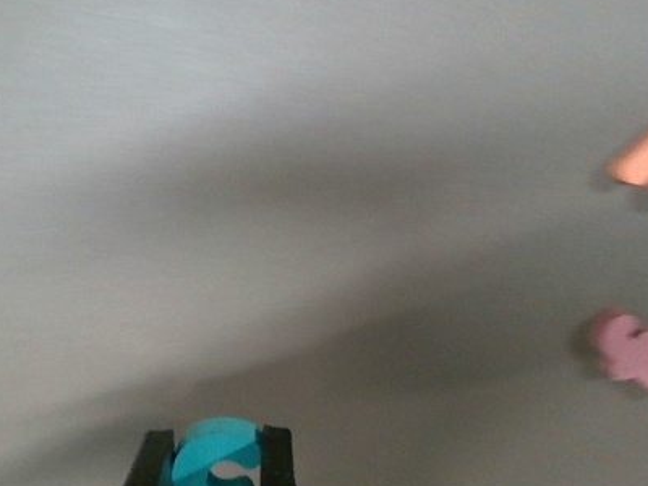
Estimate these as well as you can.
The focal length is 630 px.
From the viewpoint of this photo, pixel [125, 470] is 20.0 cm away.
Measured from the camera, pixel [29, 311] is 18.6 cm away.
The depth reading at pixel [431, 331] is 20.1 cm.
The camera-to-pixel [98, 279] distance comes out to 18.6 cm.
